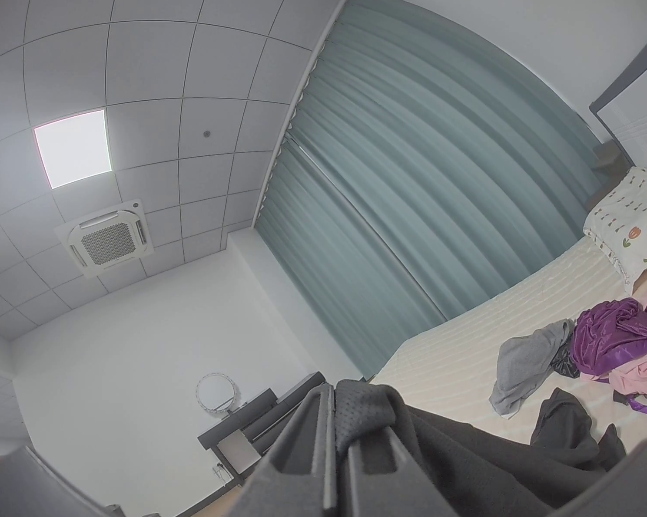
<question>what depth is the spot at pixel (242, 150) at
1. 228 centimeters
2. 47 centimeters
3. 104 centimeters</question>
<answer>1</answer>
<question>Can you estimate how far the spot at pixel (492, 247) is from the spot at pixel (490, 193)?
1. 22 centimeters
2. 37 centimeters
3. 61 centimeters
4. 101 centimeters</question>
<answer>2</answer>
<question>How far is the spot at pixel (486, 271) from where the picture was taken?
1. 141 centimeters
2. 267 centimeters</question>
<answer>1</answer>
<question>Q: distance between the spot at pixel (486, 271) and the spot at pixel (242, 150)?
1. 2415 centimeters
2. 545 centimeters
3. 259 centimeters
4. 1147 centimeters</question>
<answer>3</answer>
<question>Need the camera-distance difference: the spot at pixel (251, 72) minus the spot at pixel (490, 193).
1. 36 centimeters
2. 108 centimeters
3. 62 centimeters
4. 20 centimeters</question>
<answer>1</answer>
